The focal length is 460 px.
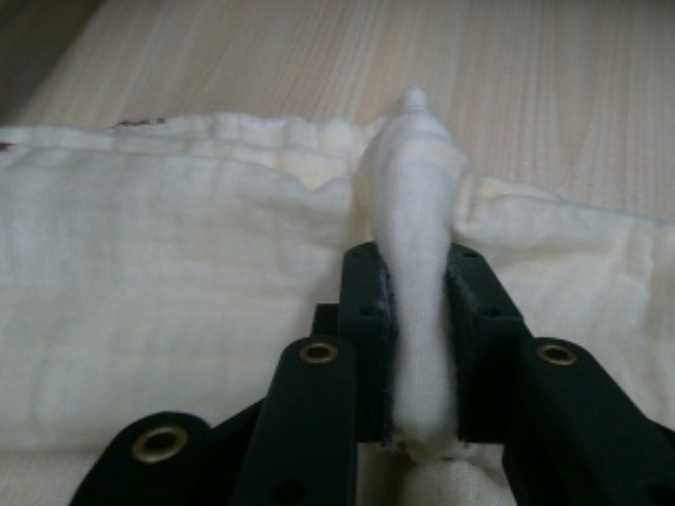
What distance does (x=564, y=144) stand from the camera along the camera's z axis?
13.9 cm

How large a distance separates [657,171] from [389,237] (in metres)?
0.097

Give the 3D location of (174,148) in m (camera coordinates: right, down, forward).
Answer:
(-0.040, -0.026, 0.115)

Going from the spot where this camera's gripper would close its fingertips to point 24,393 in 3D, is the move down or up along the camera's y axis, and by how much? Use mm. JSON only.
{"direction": "down", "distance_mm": 18}

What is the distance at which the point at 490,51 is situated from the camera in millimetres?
154

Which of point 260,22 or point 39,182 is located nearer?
point 39,182

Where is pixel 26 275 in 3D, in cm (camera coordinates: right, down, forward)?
(-6.4, 0.5, 9.8)

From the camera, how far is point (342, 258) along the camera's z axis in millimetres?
100

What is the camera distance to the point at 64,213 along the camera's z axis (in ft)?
0.338

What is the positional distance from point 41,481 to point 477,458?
7.7 cm

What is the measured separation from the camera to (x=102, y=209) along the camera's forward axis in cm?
10.3

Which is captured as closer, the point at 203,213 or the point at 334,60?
the point at 203,213

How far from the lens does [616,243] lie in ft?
0.337

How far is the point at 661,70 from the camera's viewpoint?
15.4 cm

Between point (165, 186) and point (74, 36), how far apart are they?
0.084 m

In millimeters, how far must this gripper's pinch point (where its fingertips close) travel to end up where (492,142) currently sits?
58

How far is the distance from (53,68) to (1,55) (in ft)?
0.055

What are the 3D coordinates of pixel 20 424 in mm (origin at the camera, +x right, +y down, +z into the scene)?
(-56, 31, 85)

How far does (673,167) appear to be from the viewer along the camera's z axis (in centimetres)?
13.7

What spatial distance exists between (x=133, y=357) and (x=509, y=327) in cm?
7.0

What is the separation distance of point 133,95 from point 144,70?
10mm

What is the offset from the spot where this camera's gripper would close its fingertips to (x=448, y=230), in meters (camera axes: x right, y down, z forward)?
(0.009, -0.013, -0.005)

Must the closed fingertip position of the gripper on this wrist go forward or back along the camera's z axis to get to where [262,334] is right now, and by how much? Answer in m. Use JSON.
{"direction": "back", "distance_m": 0.020}

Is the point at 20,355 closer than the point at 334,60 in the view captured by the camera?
Yes

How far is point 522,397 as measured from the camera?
67 millimetres
